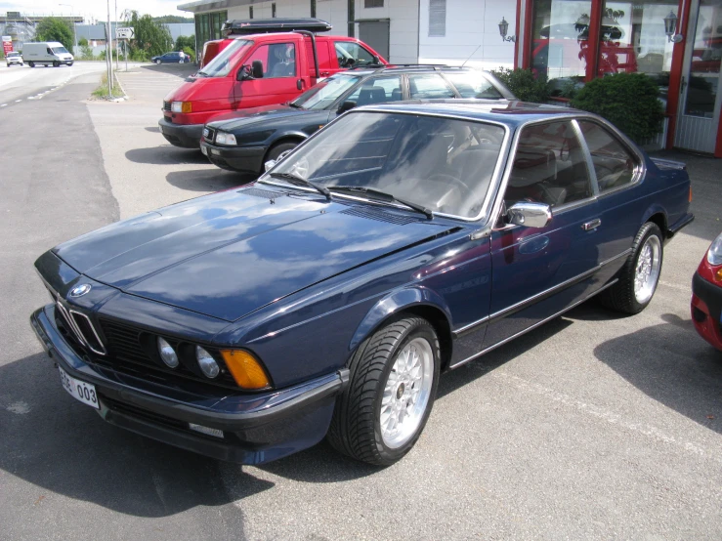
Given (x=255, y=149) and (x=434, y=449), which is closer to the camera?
(x=434, y=449)

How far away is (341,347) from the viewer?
3.05 m

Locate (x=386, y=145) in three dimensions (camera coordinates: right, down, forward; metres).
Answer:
(0.15, -0.75, 4.33)

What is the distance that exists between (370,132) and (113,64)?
184 feet

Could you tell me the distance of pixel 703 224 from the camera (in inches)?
323

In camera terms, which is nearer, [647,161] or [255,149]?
[647,161]

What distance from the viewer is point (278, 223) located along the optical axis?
12.2 ft

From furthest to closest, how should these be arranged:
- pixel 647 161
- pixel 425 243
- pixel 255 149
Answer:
pixel 255 149, pixel 647 161, pixel 425 243

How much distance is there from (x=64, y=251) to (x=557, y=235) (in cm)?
273

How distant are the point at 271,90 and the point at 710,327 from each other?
9.37 metres

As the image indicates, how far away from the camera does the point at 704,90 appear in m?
11.9

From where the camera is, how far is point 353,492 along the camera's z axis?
3.19m

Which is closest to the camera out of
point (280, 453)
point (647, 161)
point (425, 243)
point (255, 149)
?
point (280, 453)

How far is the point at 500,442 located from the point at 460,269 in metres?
0.90

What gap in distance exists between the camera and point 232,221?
382 centimetres

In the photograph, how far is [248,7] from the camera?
36.1 m

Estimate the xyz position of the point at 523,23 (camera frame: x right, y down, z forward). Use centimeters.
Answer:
(365, -555, 1623)

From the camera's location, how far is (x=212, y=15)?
44469 millimetres

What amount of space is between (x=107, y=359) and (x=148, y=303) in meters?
0.39

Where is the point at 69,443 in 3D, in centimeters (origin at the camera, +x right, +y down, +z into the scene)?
(-141, 84, 350)

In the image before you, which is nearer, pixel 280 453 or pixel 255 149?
pixel 280 453

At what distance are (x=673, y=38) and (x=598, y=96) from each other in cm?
152

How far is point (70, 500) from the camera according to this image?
3064mm
